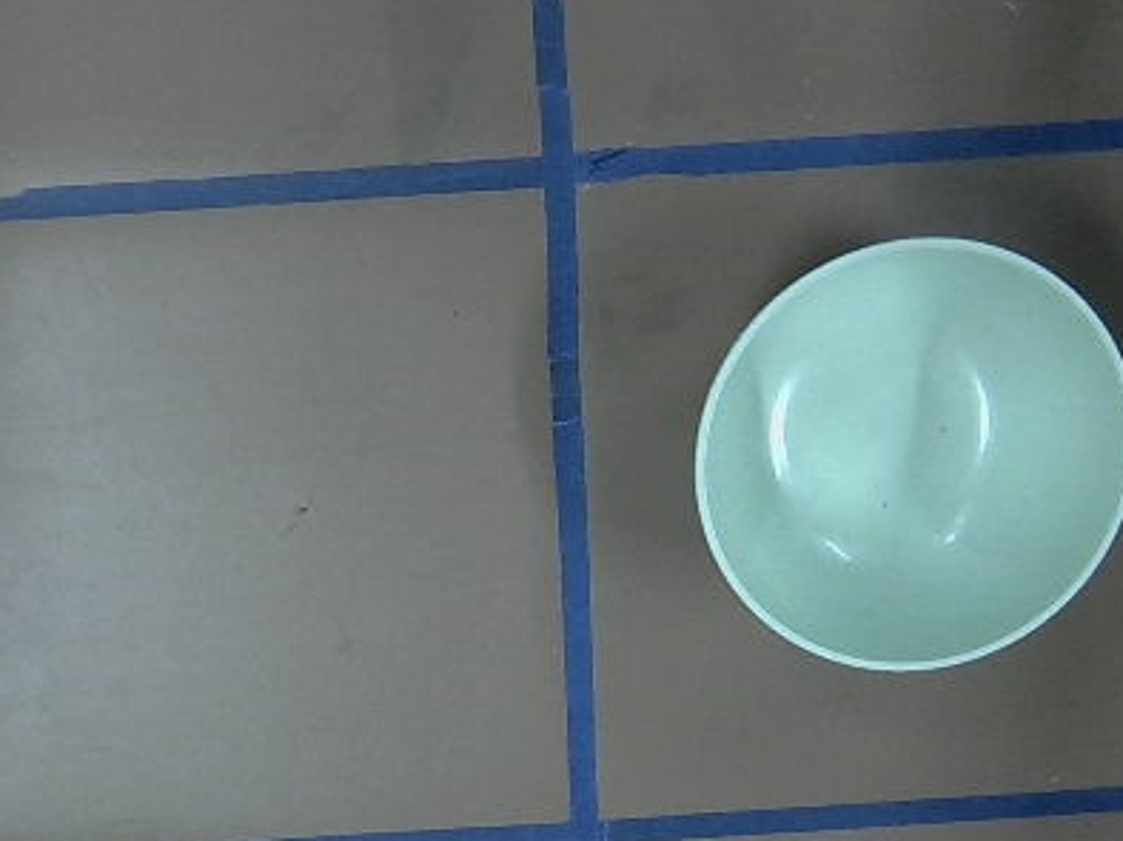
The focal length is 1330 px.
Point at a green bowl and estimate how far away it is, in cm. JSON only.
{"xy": [916, 434], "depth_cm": 45.2}
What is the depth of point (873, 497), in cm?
45.6
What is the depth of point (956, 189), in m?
0.438
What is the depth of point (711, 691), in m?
0.476
